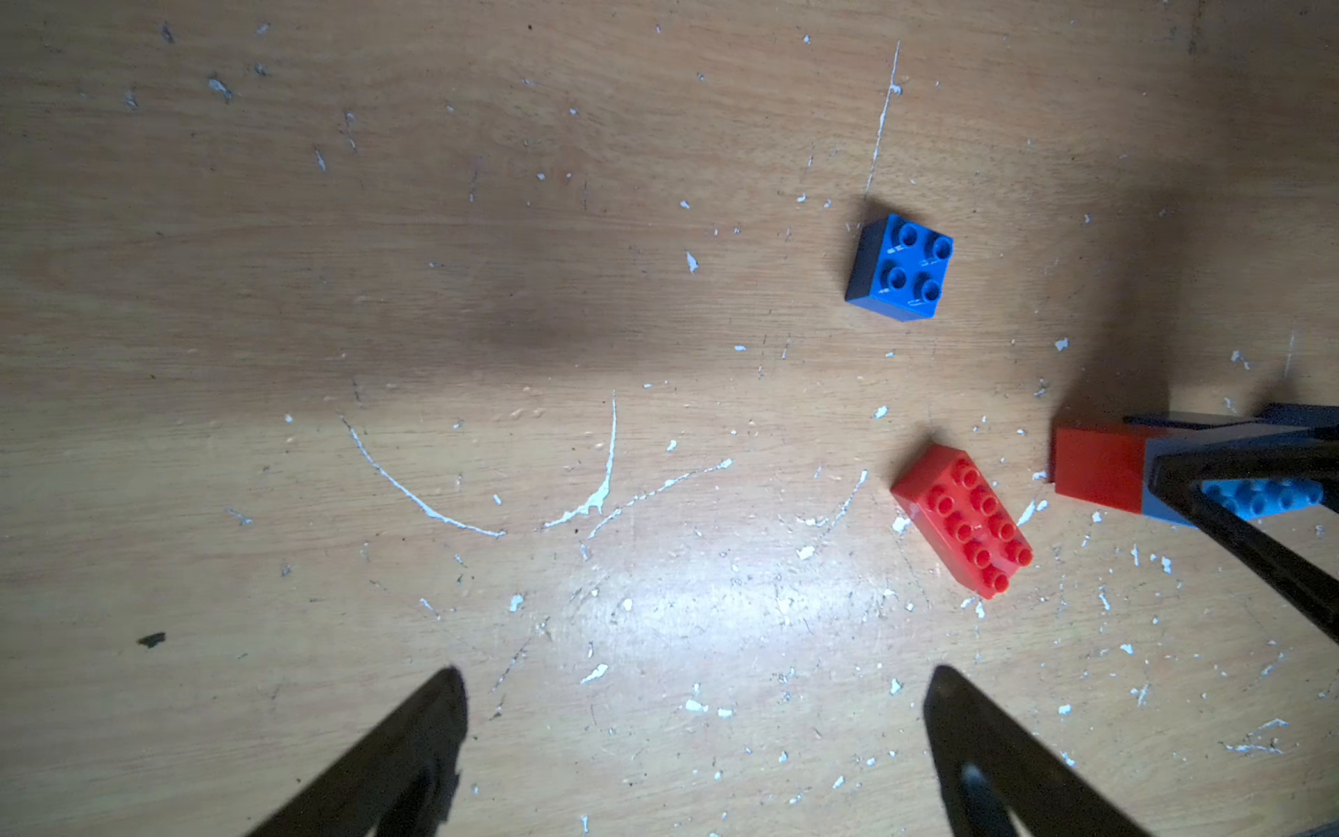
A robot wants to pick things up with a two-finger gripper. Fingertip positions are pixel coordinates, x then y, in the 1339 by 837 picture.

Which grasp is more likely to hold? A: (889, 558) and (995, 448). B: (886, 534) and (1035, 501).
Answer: A

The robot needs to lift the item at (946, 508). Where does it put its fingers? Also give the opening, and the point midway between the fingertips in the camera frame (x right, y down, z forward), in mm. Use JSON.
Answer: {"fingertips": [[915, 559], [992, 481]], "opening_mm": 54, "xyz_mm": [135, 46, 230]}

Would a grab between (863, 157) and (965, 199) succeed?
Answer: No

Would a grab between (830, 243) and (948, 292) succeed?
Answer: Yes

